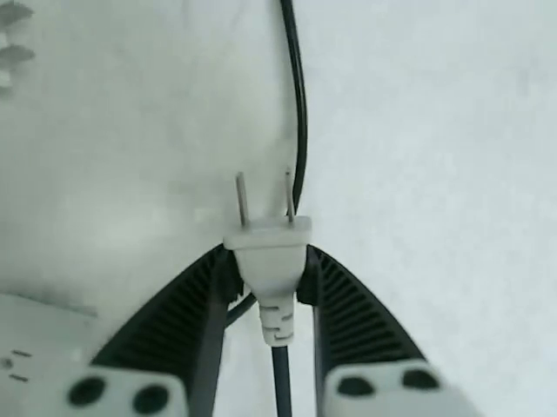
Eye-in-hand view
**Question:** Would you say the socket at pixel (35, 340) or the plug at pixel (265, 233) is farther from the camera?
1: the socket
2: the plug
**Answer:** 1

**Question:** Tell me how far into the scene point (545, 282) sits, measured from the camera.
1: 44.7 cm
2: 25.7 cm
3: 14.7 cm
**Answer:** 3

**Question:** depth from camera for point (320, 96)
1: 18.0 cm
2: 12.8 cm
**Answer:** 2

**Question:** Distance of point (485, 46) from the lens?
1: 84.1 cm
2: 44.3 cm
3: 23.3 cm
4: 12.3 cm
**Answer:** 4

**Question:** how far away is point (328, 241) from the camera in this shot
1: 8.7 cm
2: 23.4 cm
3: 14.3 cm
4: 38.4 cm
**Answer:** 3

**Question:** how far away is the socket at pixel (35, 340) from the plug at pixel (265, 233)
1: 10.9 cm
2: 7.2 cm
3: 16.5 cm
**Answer:** 1

**Question:** Estimate, in the real 3D scene, the distance from point (409, 381) to point (545, 282).
1: 10.4 cm
2: 4.7 cm
**Answer:** 1

**Question:** What's the 3D distance point (320, 96) to point (190, 36)?
1: 9.7 cm
2: 4.5 cm
**Answer:** 2

